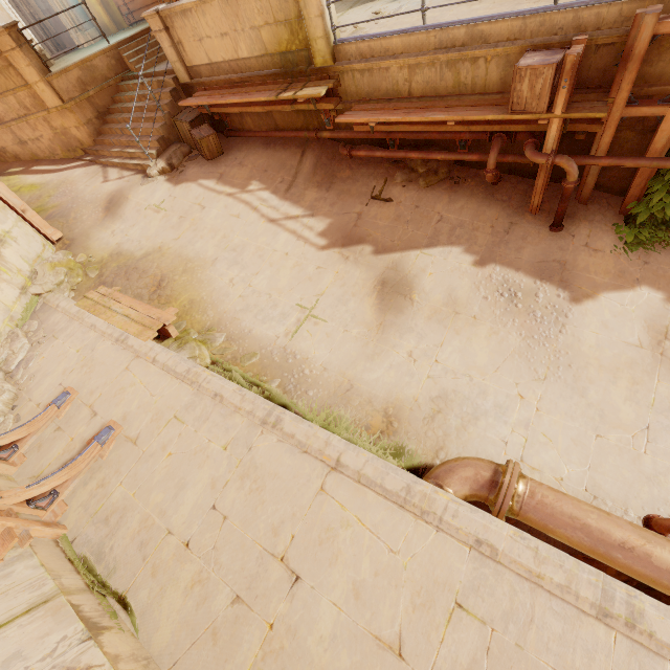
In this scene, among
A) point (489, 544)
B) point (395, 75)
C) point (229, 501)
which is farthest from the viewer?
point (395, 75)

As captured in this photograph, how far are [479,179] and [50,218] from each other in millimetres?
11278

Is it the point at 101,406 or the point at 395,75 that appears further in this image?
the point at 395,75

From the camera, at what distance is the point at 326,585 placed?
10.8 feet

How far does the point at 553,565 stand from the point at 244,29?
1066 centimetres

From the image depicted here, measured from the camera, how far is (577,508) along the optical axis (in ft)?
12.1

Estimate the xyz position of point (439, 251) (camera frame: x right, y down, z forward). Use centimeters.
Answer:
(212, -170, 682)

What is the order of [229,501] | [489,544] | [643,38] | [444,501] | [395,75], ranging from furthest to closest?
1. [395,75]
2. [643,38]
3. [229,501]
4. [444,501]
5. [489,544]

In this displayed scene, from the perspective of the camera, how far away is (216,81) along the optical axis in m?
8.77

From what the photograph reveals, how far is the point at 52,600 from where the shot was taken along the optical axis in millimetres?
3316

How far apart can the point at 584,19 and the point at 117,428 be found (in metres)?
9.06

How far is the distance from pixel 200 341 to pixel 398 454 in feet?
13.8

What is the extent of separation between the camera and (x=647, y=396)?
4.99 metres

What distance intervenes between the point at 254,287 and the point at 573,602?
6.66 m

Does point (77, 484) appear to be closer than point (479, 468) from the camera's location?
No

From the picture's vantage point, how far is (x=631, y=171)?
19.2ft

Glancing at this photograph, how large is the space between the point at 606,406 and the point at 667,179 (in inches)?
150

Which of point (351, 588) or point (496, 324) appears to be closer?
point (351, 588)

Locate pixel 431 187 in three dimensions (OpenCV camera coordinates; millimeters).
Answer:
(2128, -3233, 7363)

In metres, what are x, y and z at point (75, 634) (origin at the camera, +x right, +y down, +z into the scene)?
(-2.39, 2.76, 3.09)

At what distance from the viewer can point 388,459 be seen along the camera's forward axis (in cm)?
458

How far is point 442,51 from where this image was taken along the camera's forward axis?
590cm

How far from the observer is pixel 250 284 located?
7320 mm
